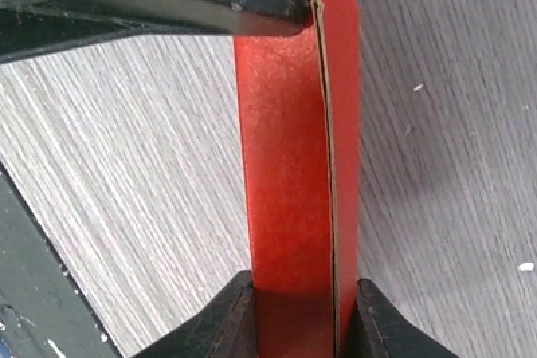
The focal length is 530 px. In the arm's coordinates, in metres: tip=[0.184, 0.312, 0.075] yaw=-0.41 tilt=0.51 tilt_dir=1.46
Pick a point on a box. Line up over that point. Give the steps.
Box: pixel (297, 237)
Spot straight below the gripper: (305, 285)
Error right in the picture: about 0.002 m
Error up in the picture: about 0.026 m
Picture right, in the arm's axes = (cos(yaw), sin(yaw)) = (cos(-0.41), sin(-0.41)) = (0.917, -0.399)
Picture up, in the arm's axes = (-sin(yaw), cos(yaw)) = (0.399, 0.917)
Move = error right * picture right + error up * picture up = 0.002 * (0.917, -0.399) + 0.026 * (0.399, 0.917) = (0.012, 0.023) m
Goal = tip + move = (0.184, 0.312) + (0.012, 0.023) = (0.196, 0.335) m
Length of the move = sqrt(0.012^2 + 0.023^2) = 0.026 m
Lined up already (within 0.02 m)? 0.026 >= 0.02, so no
